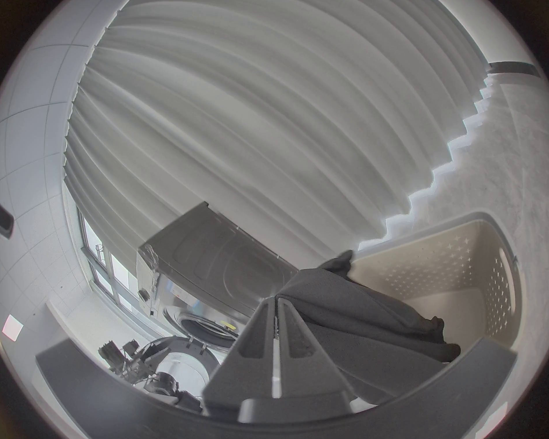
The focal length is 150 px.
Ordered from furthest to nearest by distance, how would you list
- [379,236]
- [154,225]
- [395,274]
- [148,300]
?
[154,225]
[379,236]
[148,300]
[395,274]

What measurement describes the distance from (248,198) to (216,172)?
0.205 meters

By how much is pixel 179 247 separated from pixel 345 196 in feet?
2.205

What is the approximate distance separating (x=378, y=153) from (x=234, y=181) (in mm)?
663

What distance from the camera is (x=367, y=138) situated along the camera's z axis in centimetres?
52.5

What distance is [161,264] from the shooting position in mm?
359

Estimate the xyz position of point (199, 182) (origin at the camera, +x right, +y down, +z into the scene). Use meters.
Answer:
(-0.364, -0.179, 0.676)

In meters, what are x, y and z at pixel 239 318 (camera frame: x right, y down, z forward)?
(-0.105, 0.300, 0.399)

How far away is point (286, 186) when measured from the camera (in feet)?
2.228

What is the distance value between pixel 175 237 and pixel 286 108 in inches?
25.40

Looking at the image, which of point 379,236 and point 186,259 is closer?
point 186,259

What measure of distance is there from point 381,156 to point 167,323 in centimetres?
130.9

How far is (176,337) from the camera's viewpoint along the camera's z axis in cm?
54.9

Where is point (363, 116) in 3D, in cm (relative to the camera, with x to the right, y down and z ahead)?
(37.5, -43.9, 50.2)

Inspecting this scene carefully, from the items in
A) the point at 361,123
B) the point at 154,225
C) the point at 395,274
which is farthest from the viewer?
the point at 154,225

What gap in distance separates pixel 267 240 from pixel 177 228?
0.413 metres

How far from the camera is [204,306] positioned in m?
0.381

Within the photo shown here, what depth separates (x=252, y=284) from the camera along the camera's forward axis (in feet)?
1.729

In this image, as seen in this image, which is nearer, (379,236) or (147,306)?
(147,306)

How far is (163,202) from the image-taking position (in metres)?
0.850

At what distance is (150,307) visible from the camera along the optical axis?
491mm

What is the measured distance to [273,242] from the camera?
0.750 meters
